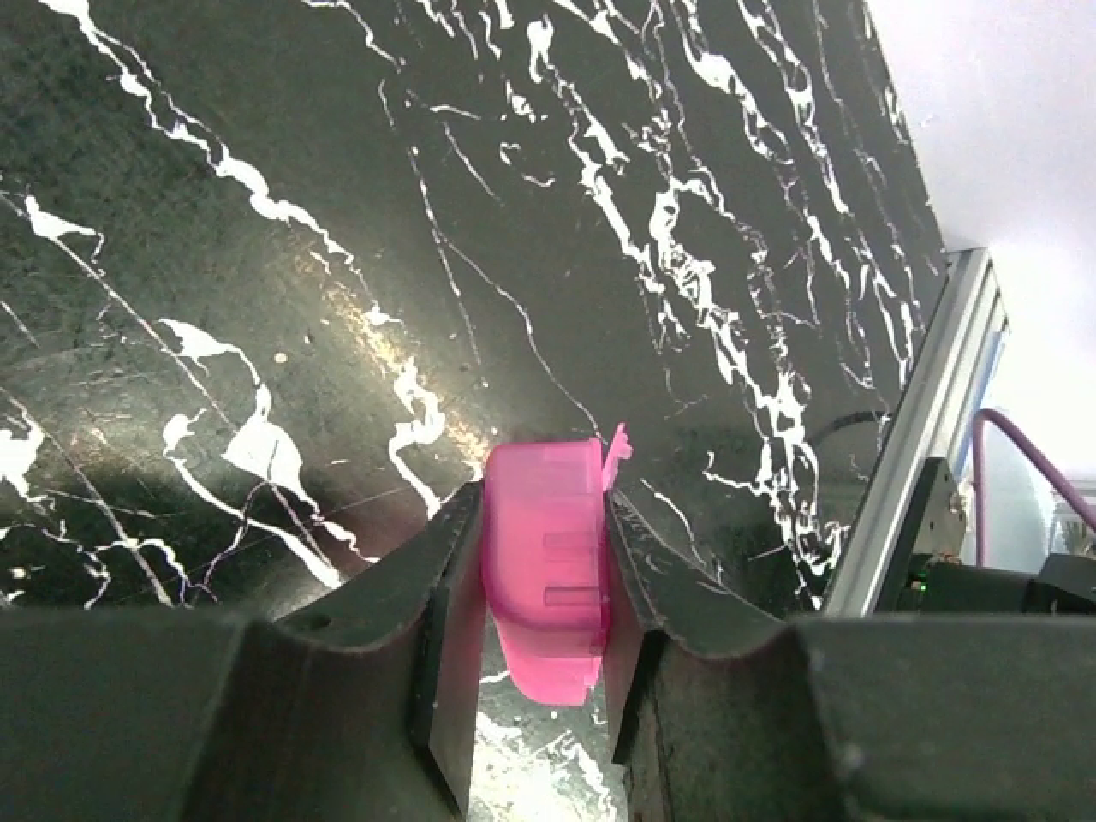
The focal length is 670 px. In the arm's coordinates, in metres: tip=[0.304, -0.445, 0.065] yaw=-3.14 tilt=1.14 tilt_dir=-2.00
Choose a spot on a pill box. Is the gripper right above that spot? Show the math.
Pill box: at (548, 583)
Spot straight below the gripper: (424, 499)
Gap right in the picture ≈ -0.019 m, after correcting for the viewing angle (in raw pixels, the point is right of the landing spot)
Gap up in the picture ≈ -0.013 m
Picture right, in the arm's axes = (cos(yaw), sin(yaw)) = (cos(-3.14), sin(-3.14)) = (-1.000, -0.002)
Picture up, in the arm's axes = (-sin(yaw), cos(yaw)) = (0.002, -1.000)
Move = gap right × picture right + gap up × picture up = -0.019 × (-1.000, -0.002) + (-0.013) × (0.002, -1.000) = (0.019, 0.013) m
Target = tip + move = (0.304, -0.445) + (0.019, 0.013) = (0.323, -0.432) m
Distance to move = √(0.019² + 0.013²) = 0.023 m
Lined up (within 0.02 m)? 0.023 ≥ 0.02, so no
